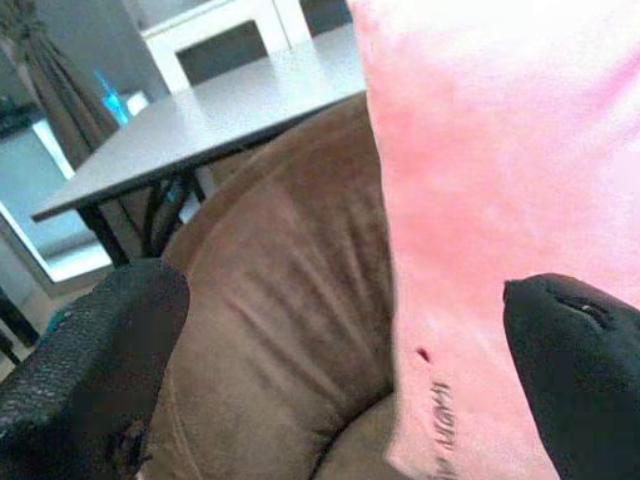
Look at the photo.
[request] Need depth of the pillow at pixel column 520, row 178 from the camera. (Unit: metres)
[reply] Roughly 0.254 m.
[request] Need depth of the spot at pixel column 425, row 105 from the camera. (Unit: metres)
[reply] Roughly 0.270 m.
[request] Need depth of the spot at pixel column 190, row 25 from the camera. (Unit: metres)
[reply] Roughly 1.302 m.
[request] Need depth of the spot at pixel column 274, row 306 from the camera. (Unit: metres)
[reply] Roughly 0.611 m.
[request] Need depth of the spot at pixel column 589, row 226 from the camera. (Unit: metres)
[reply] Roughly 0.245 m.
